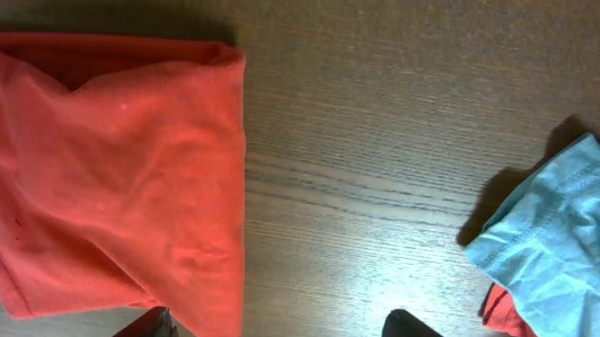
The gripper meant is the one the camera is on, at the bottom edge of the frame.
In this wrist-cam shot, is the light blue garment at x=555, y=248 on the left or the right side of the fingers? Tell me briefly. Right for the light blue garment at x=555, y=248.
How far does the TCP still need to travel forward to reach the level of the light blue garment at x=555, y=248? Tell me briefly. Around 11.4 centimetres to go.
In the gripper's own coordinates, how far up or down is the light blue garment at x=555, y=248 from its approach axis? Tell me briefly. It's 5.0 centimetres down in the gripper's frame.
